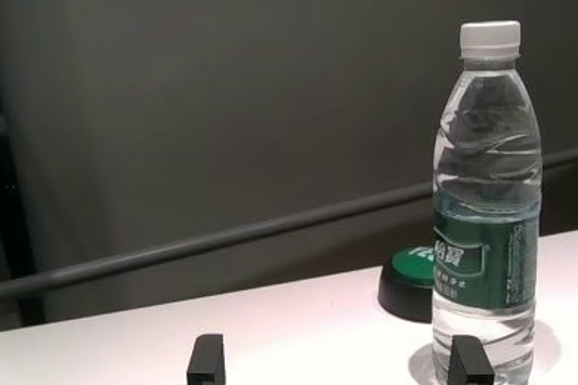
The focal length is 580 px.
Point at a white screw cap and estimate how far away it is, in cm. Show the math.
Position in the image: (487, 40)
Opposite edges: (460, 39), (519, 39)
Apparent size = 519 - 460 = 59 px
True size ≈ 3.0 cm
Distance = focal length × true size / apparent size = 580 × 3.0 / 59 = 29.5 cm
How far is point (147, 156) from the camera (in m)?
0.903
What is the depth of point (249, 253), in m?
1.032
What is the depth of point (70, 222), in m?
0.883
